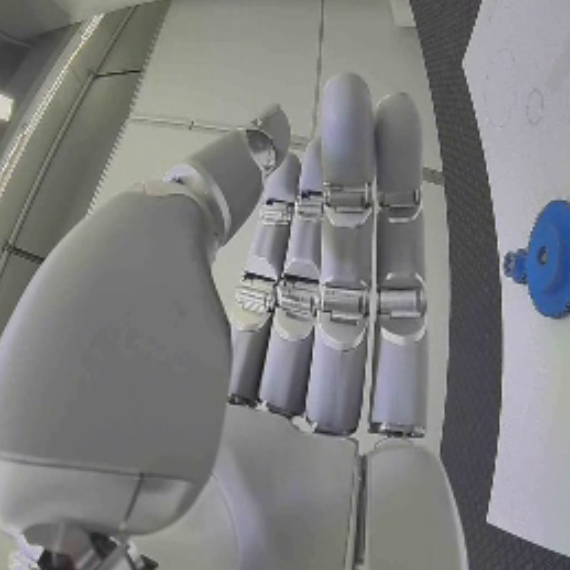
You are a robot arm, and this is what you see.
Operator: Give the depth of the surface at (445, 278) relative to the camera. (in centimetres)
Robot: The surface at (445, 278) sits about 105cm away.
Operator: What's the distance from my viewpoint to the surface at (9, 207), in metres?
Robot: Somewhere near 1.11m.
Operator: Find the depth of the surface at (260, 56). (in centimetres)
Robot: Depth: 118cm.
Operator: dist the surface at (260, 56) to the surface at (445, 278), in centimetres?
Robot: I get 105cm.
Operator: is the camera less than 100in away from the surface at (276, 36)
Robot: yes
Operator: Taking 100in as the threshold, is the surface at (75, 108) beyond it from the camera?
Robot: no
